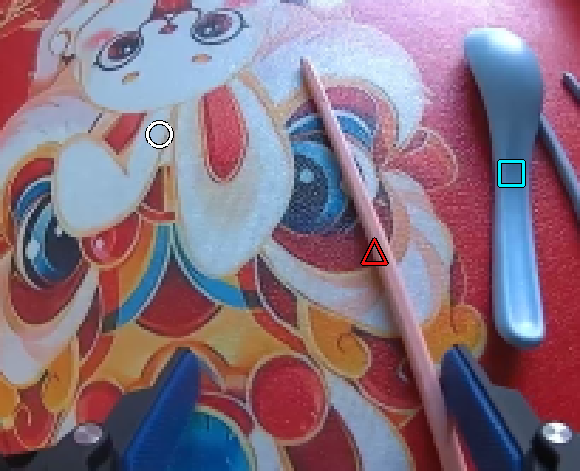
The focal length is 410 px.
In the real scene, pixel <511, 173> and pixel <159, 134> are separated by 141 mm, point to point.
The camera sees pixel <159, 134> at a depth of 161 mm.
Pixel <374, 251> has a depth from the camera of 135 mm.
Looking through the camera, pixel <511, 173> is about 133 mm away.
